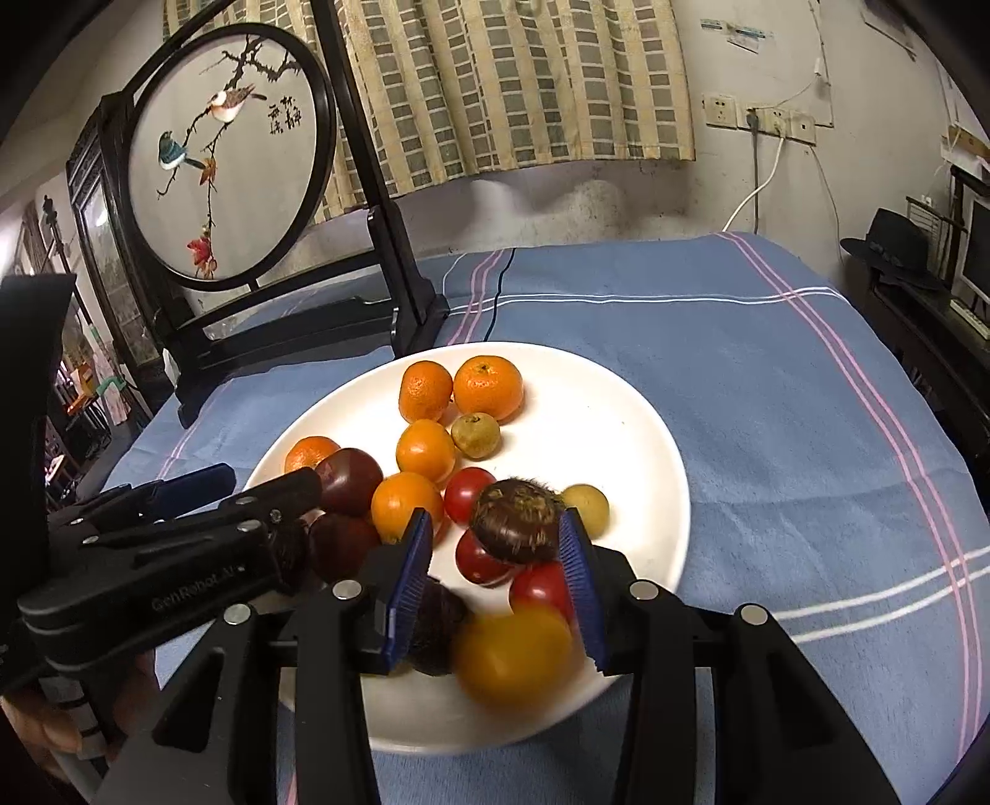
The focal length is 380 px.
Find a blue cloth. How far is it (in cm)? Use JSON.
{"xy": [768, 423], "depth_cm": 20.4}
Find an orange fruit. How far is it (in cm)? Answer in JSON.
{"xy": [424, 389], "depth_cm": 23.9}
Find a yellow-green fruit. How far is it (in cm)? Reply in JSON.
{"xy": [596, 521], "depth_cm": 16.6}
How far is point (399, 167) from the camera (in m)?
0.68
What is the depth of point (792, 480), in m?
0.17
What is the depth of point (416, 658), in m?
0.12
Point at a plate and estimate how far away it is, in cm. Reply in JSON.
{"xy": [582, 426], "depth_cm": 22.7}
